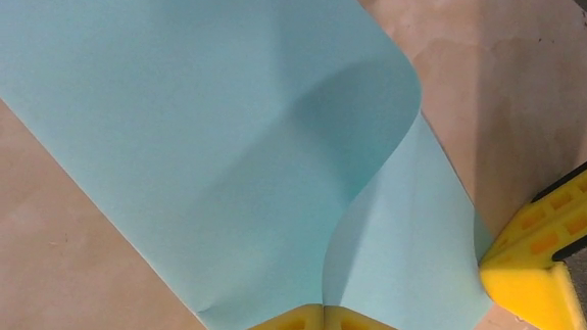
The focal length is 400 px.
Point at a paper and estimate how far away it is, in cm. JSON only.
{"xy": [202, 75], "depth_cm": 11.2}
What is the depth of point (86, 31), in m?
0.100
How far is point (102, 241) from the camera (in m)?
0.102
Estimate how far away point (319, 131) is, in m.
0.127
